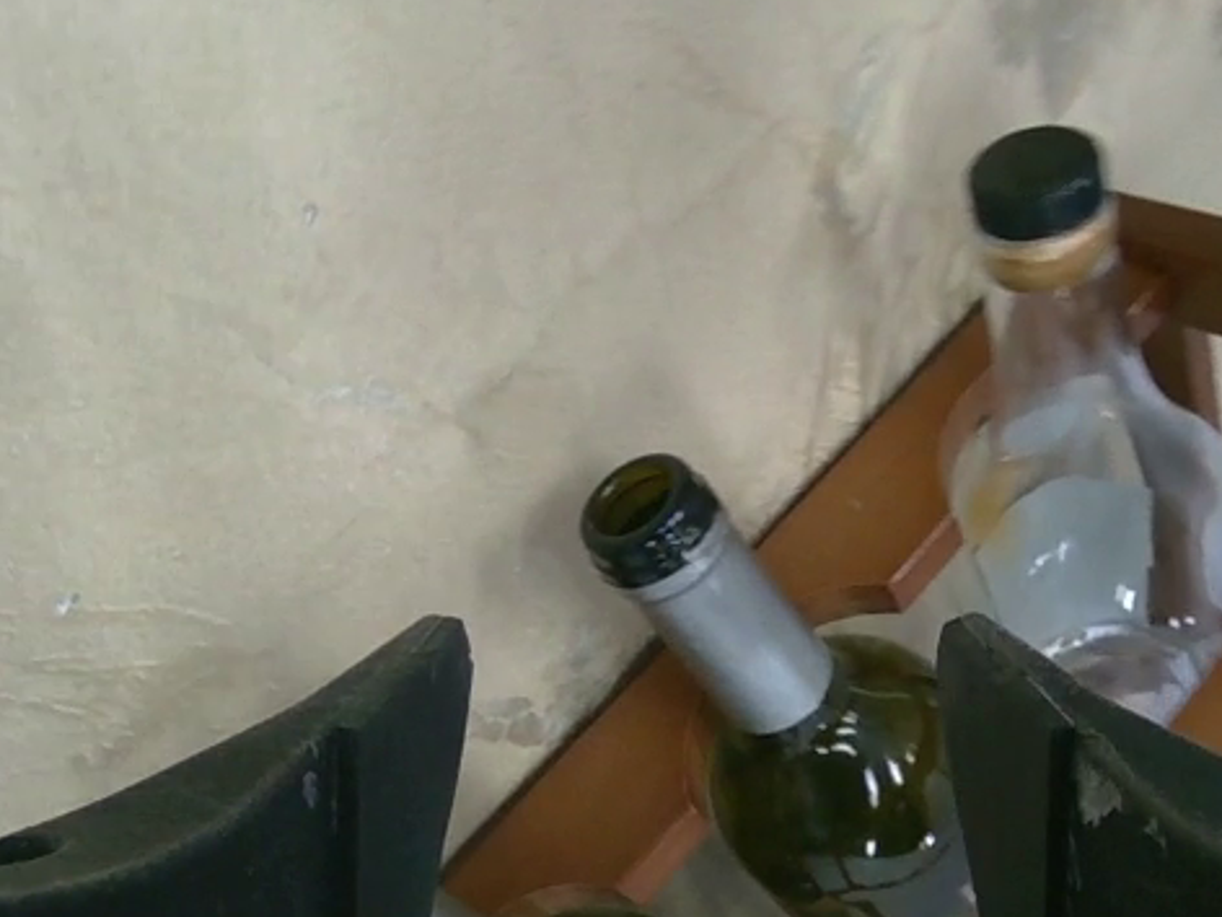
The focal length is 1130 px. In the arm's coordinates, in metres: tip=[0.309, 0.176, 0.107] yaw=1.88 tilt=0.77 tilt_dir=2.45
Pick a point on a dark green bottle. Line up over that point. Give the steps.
Dark green bottle: at (834, 819)
Where the gripper would land: (383, 402)
Gap right in the image ≈ 0.068 m
Gap up in the image ≈ -0.104 m
Image right, in the arm's axes = (cos(yaw), sin(yaw)) = (cos(1.88), sin(1.88)) = (-0.304, 0.953)
Image up, in the arm's axes = (-sin(yaw), cos(yaw)) = (-0.953, -0.304)
Move = gap right · image right + gap up · image up = 0.068 · (-0.304, 0.953) + (-0.104) · (-0.953, -0.304) = (0.078, 0.096) m
Goal = tip + move = (0.309, 0.176) + (0.078, 0.096) = (0.387, 0.272) m
Distance to move = √(0.078² + 0.096²) = 0.124 m
Lined up before the move (within 0.02 m)? 0.124 ≥ 0.02, so no
